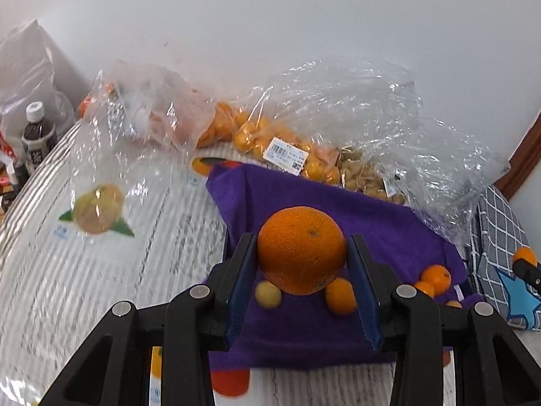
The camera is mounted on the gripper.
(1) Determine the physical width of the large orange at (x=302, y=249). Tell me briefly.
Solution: I'd estimate 3.9 centimeters.
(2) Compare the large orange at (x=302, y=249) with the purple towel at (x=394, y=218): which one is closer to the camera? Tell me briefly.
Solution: Going with the large orange.
